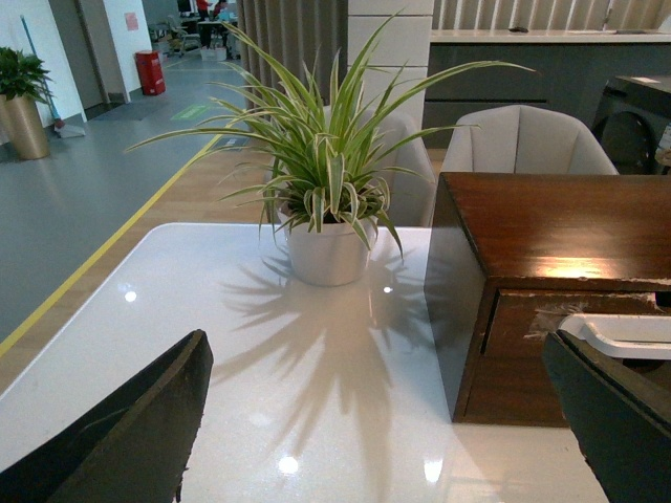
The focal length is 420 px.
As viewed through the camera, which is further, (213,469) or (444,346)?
(444,346)

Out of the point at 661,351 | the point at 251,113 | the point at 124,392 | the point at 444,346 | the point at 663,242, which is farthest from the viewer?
the point at 251,113

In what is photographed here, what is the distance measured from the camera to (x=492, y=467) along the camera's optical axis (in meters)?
0.431

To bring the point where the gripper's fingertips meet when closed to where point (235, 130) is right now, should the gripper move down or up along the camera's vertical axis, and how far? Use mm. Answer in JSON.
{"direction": "up", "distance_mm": 205}

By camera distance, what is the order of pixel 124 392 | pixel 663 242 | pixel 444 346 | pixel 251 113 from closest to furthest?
1. pixel 124 392
2. pixel 663 242
3. pixel 444 346
4. pixel 251 113

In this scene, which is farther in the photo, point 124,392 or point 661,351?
point 661,351

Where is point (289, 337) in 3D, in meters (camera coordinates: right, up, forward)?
(-0.064, -0.115, 0.602)

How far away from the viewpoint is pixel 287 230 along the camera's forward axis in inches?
26.11

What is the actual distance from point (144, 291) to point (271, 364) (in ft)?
0.928

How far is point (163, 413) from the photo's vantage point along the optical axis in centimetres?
7.8

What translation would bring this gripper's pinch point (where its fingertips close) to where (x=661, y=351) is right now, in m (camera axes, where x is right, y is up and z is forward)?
(0.269, -0.059, 0.251)

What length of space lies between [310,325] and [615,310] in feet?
1.271

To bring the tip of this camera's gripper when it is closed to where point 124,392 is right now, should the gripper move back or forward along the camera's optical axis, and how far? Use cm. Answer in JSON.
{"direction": "back", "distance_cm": 2.6}

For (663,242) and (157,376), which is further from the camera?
(663,242)

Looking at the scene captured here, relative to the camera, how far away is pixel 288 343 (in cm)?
59.3

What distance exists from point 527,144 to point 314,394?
954mm

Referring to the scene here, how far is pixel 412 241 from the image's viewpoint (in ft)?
2.743

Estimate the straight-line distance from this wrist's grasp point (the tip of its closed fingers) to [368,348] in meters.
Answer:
0.494

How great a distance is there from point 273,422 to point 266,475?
2.48 inches

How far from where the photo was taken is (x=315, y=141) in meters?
0.555

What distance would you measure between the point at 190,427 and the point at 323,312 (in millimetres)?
563

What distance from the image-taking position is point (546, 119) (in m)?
1.101

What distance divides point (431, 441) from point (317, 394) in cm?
14.4

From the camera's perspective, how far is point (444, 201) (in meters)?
0.556

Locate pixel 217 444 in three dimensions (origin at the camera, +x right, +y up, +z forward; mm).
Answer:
(-128, -205, 456)

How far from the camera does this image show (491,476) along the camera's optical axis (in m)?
0.424

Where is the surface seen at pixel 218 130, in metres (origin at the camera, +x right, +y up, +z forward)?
(-0.167, 0.183, 0.601)
